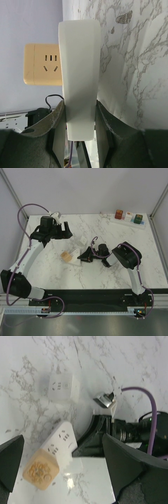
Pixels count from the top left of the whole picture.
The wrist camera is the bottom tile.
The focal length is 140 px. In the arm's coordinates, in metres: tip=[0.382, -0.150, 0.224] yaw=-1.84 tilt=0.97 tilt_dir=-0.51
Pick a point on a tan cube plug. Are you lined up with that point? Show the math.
Tan cube plug: at (41, 471)
Spot straight below the gripper: (36, 431)
Gap right in the picture ≈ -0.003 m
Gap up in the picture ≈ -0.073 m
Picture right, in the arm's axes = (cos(yaw), sin(yaw)) = (cos(-1.84), sin(-1.84)) = (-0.266, -0.964)
Picture up, in the arm's axes = (-sin(yaw), cos(yaw)) = (0.964, -0.266)
Move = gap right × picture right + gap up × picture up = -0.003 × (-0.266, -0.964) + (-0.073) × (0.964, -0.266) = (-0.070, 0.022) m
New position = tip + move = (0.382, -0.150) + (-0.070, 0.022) = (0.312, -0.128) m
Length of the move = √((-0.070)² + 0.022²) = 0.073 m
Lined up (within 0.02 m)? 0.073 ≥ 0.02, so no
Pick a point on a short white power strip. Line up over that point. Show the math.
Short white power strip: at (65, 435)
Spot straight below the gripper: (36, 431)
Gap right in the picture ≈ 0.064 m
Gap up in the picture ≈ -0.009 m
Picture right, in the arm's axes = (cos(yaw), sin(yaw)) = (cos(-1.84), sin(-1.84)) = (-0.266, -0.964)
Picture up, in the arm's axes = (-sin(yaw), cos(yaw)) = (0.964, -0.266)
Move = gap right × picture right + gap up × picture up = 0.064 × (-0.266, -0.964) + (-0.009) × (0.964, -0.266) = (-0.026, -0.059) m
New position = tip + move = (0.382, -0.150) + (-0.026, -0.059) = (0.356, -0.209) m
Length of the move = √((-0.026)² + (-0.059)²) = 0.064 m
Lined up to begin with (within 0.02 m)? 0.064 ≥ 0.02, so no
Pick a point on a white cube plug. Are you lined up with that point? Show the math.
White cube plug: at (63, 388)
Spot straight below the gripper: (36, 431)
Gap right in the picture ≈ 0.050 m
Gap up in the picture ≈ 0.097 m
Picture right, in the arm's axes = (cos(yaw), sin(yaw)) = (cos(-1.84), sin(-1.84)) = (-0.266, -0.964)
Picture up, in the arm's axes = (-sin(yaw), cos(yaw)) = (0.964, -0.266)
Move = gap right × picture right + gap up × picture up = 0.050 × (-0.266, -0.964) + 0.097 × (0.964, -0.266) = (0.080, -0.074) m
New position = tip + move = (0.382, -0.150) + (0.080, -0.074) = (0.462, -0.224) m
Length of the move = √(0.080² + (-0.074)²) = 0.109 m
Lined up (within 0.02 m)? 0.109 ≥ 0.02, so no
